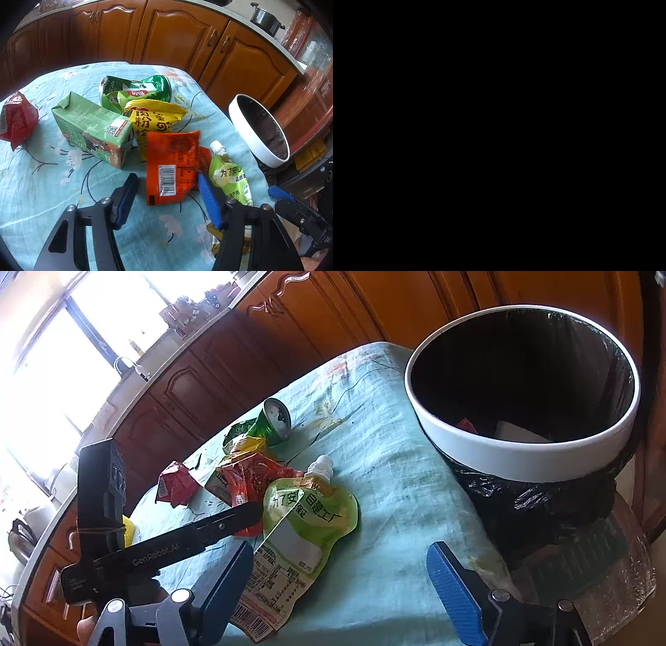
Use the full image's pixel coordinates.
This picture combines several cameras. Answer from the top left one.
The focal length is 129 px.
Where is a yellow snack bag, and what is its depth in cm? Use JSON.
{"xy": [154, 120], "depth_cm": 10.7}
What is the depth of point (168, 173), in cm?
10.7
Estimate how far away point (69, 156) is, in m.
0.11
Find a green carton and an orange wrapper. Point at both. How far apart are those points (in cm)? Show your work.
Green carton: pixel (93, 129), depth ~ 8.5 cm
Orange wrapper: pixel (172, 164), depth ~ 10.7 cm
Difference in the image plane ~ 6.6 cm
Depth difference = 10.7 - 8.5 = 2.2 cm
Straight-line distance = sqrt(difference in the image plane**2 + depth difference**2) = sqrt(6.6**2 + 2.2**2) = 7.0 cm
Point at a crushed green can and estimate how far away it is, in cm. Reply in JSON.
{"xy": [135, 91], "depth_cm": 14.0}
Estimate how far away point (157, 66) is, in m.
0.26
